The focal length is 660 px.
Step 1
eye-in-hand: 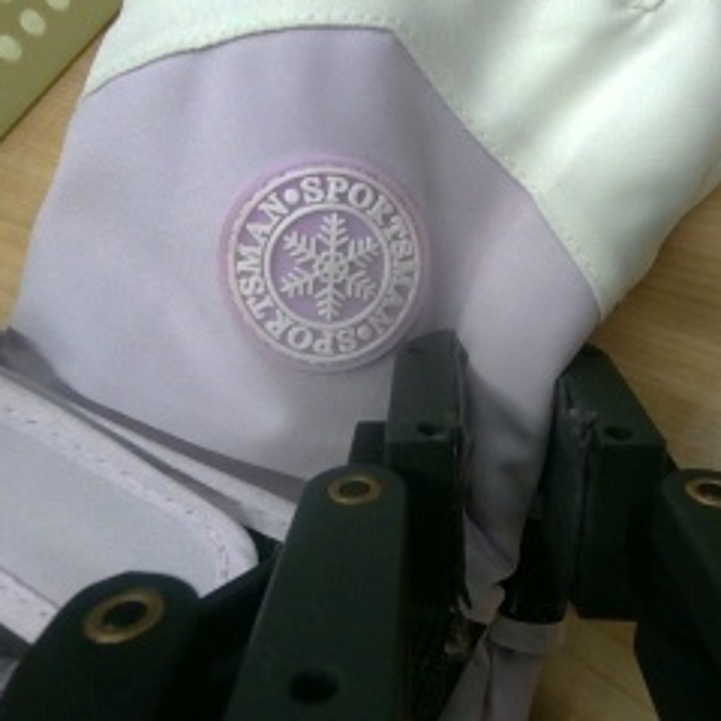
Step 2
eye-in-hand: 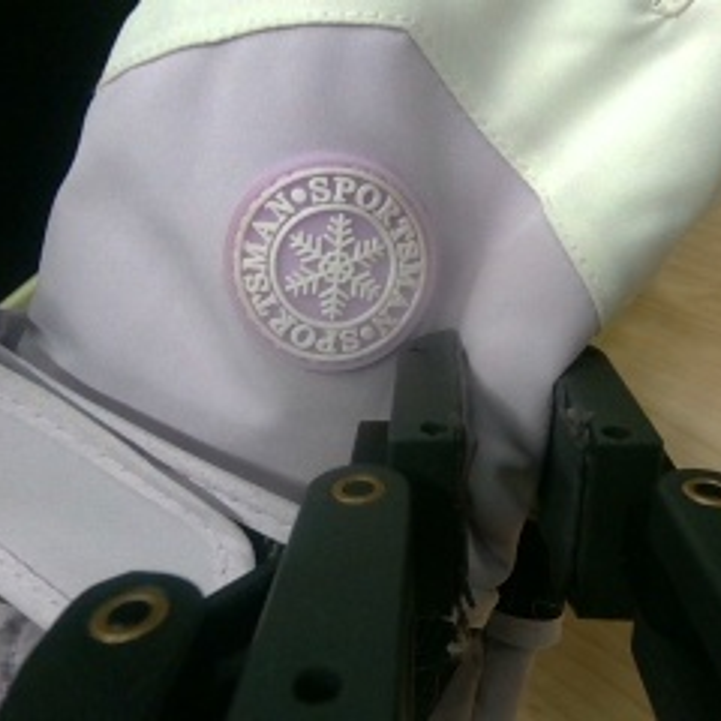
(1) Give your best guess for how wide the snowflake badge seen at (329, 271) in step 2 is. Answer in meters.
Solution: 0.027
